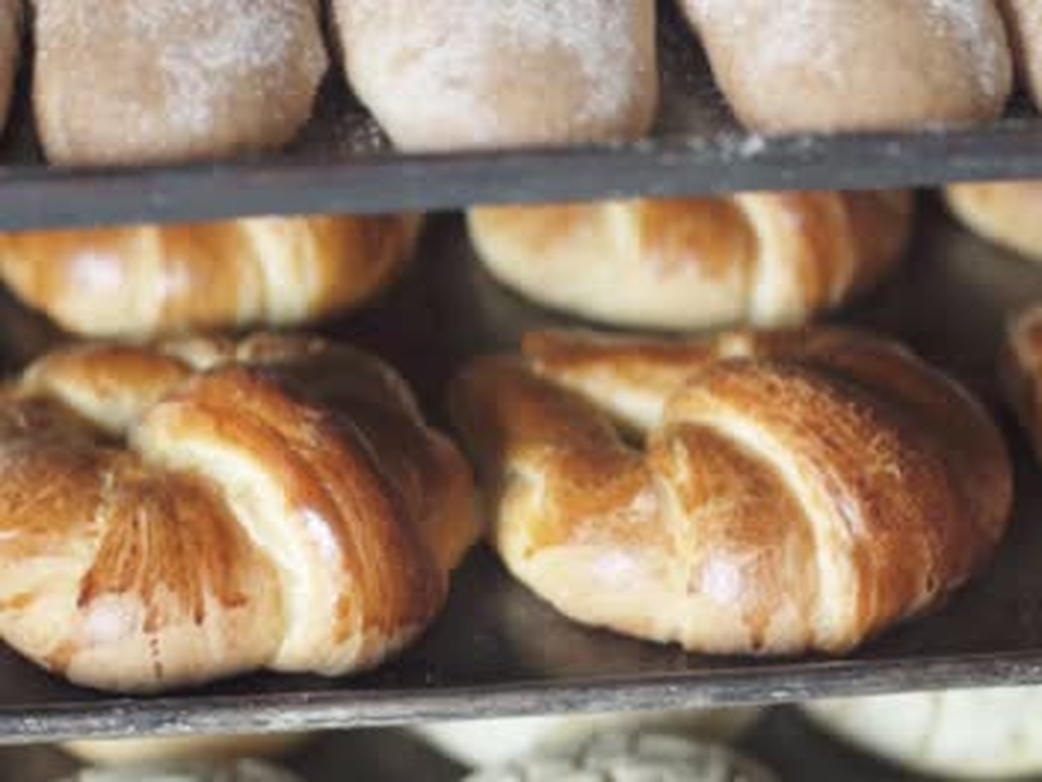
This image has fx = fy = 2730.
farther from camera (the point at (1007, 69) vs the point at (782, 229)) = The point at (782, 229).
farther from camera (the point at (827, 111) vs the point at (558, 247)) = The point at (558, 247).
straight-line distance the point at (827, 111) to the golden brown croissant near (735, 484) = 9.6 cm.
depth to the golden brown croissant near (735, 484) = 61.1 cm.
